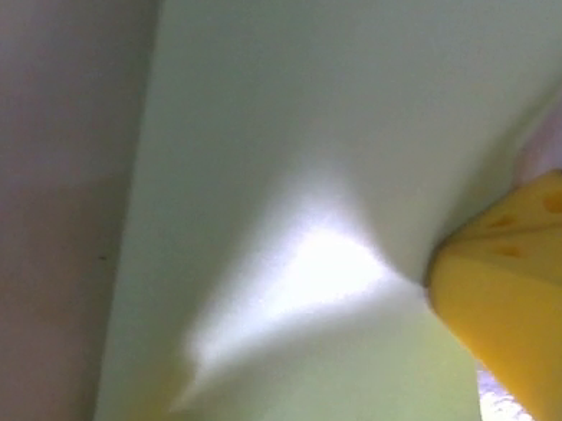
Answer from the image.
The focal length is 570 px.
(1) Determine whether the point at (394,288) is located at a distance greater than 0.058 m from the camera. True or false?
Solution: true
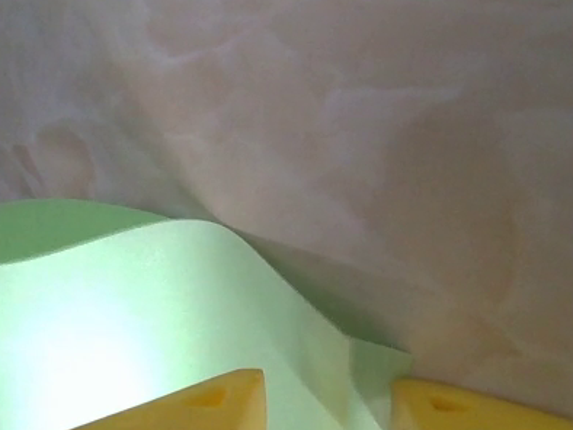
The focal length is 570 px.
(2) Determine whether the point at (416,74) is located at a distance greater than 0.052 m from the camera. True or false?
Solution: true
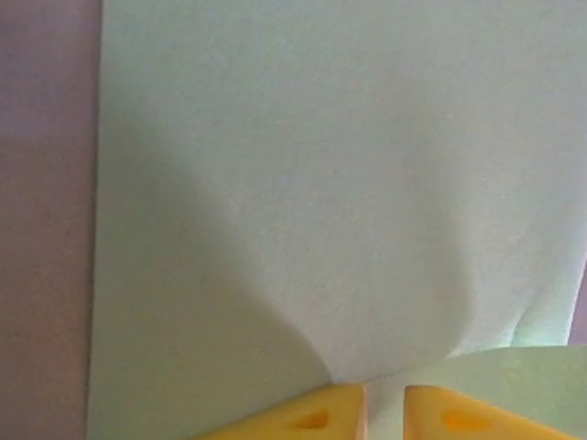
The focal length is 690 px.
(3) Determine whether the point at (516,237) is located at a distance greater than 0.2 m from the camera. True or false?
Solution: false
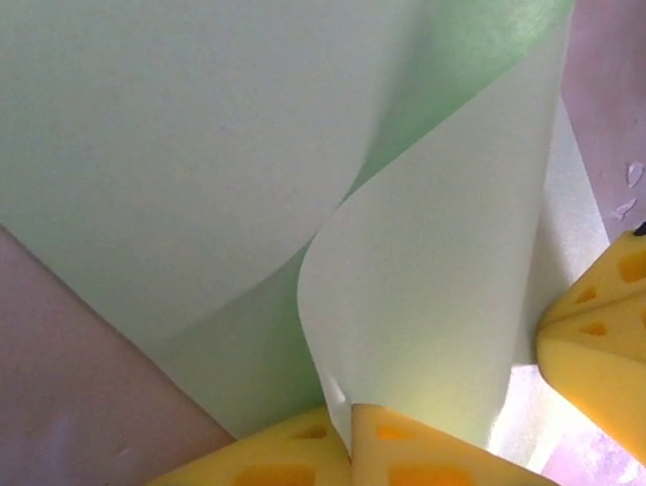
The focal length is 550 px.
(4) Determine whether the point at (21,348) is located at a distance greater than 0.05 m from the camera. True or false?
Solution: true
